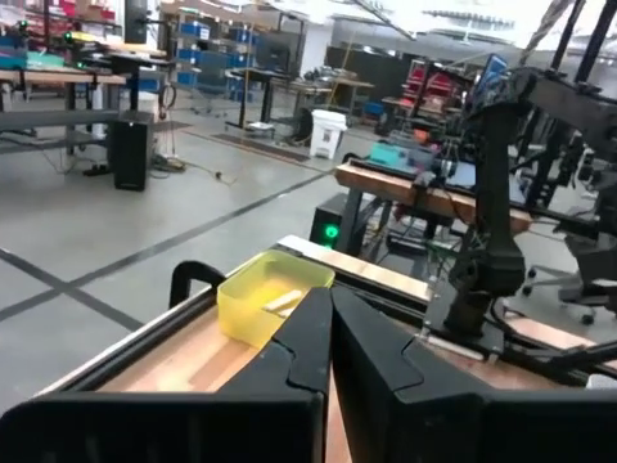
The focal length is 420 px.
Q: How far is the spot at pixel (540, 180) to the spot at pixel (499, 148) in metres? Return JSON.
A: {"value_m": 1.28}
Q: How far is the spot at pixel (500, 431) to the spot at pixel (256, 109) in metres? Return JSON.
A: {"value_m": 6.36}
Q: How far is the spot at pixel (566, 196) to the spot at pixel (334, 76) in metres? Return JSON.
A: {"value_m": 3.90}
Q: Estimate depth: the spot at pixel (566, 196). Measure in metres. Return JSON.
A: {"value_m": 2.13}
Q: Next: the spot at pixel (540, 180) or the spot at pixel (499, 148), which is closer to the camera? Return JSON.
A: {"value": "spot at pixel (499, 148)"}
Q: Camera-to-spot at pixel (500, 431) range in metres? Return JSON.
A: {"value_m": 0.04}
